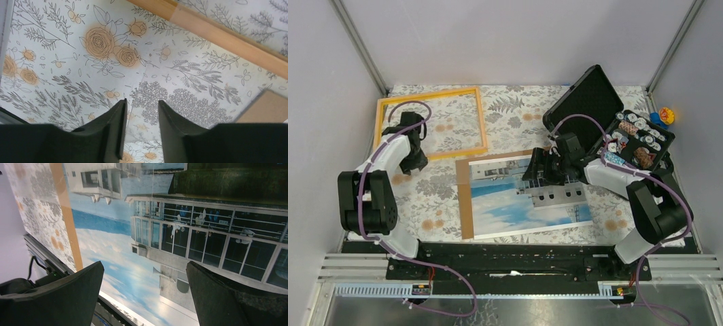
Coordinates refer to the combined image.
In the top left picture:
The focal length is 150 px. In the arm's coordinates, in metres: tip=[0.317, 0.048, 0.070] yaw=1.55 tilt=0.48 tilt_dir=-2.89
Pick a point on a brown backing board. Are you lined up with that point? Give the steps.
Brown backing board: at (265, 105)
Where the gripper would land: (149, 79)
Error right in the image ≈ 0.154 m
Error up in the image ≈ -0.025 m
Image right, in the arm's axes = (cos(yaw), sin(yaw)) = (cos(1.55), sin(1.55)) = (0.021, 1.000)
Image up, in the arm's axes = (-sin(yaw), cos(yaw)) = (-1.000, 0.021)
Move = error right * image right + error up * image up = 0.154 * (0.021, 1.000) + (-0.025) * (-1.000, 0.021) = (0.028, 0.153) m
Goal = tip + move = (0.317, 0.048) + (0.028, 0.153) = (0.345, 0.201) m
Length of the move = sqrt(0.028^2 + 0.153^2) = 0.156 m
Lined up (within 0.02 m)? 0.156 >= 0.02, so no
